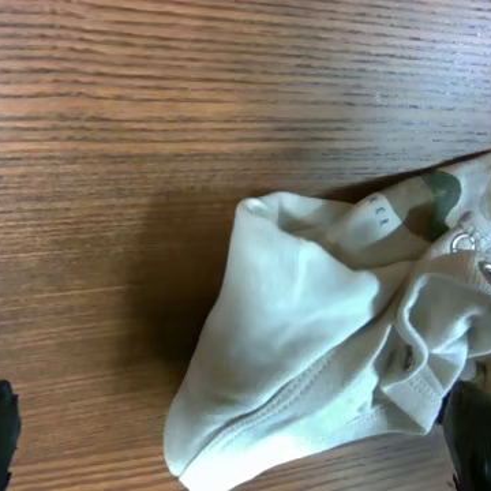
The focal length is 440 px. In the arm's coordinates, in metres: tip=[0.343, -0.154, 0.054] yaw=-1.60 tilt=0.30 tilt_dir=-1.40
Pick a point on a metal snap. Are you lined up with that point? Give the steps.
Metal snap: pixel (490, 273)
Where the gripper would land: (177, 272)
Offset right in the picture ≈ 0.101 m
Offset up in the picture ≈ 0.003 m
Picture right, in the arm's axes = (cos(yaw), sin(yaw)) = (cos(-1.60), sin(-1.60)) = (-0.029, -1.000)
Picture up, in the arm's axes = (-sin(yaw), cos(yaw)) = (1.000, -0.029)
Move = offset right × picture right + offset up × picture up = 0.101 × (-0.029, -1.000) + 0.003 × (1.000, -0.029) = (0.000, -0.101) m
Target = tip + move = (0.343, -0.154) + (0.000, -0.101) = (0.343, -0.255) m
Distance to move = √(0.000² + (-0.101)²) = 0.101 m
Lined up (within 0.02 m)? 0.101 ≥ 0.02, so no
